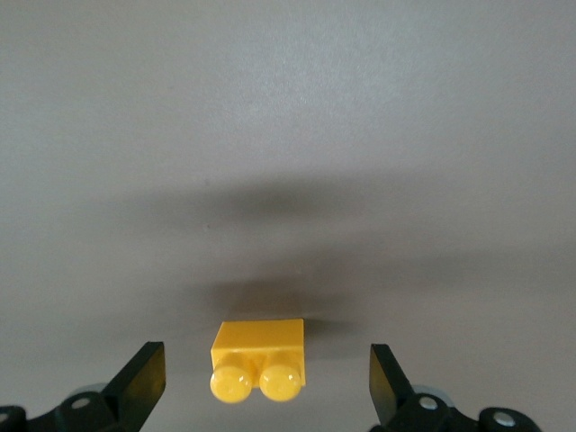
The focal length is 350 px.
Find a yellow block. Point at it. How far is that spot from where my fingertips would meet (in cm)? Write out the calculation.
Where the fingertips would meet: pixel (268, 351), depth ~ 16.4 cm
Yellow block: pixel (255, 353), depth ~ 23.3 cm
Forward = object depth - fingertip depth = 23.3 - 16.4 = 6.9 cm
Right of the fingertips ~ -1.4 cm
Down from the fingertips ~ 2.7 cm
Total distance = sqrt(forward**2 + right**2 + down**2) = sqrt(6.9**2 + (-1.4)**2 + 2.7**2) = 7.5 cm
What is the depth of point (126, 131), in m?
0.235
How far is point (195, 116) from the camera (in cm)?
23.2
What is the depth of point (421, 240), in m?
0.251
